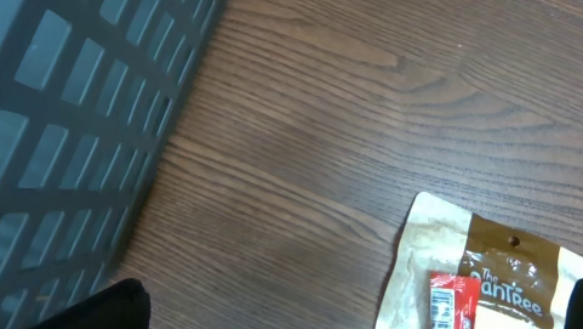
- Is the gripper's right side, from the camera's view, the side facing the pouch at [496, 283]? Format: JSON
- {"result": "yes"}
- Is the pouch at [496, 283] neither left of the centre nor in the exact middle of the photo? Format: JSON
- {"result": "yes"}
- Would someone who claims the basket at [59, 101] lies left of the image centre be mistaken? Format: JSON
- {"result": "no"}
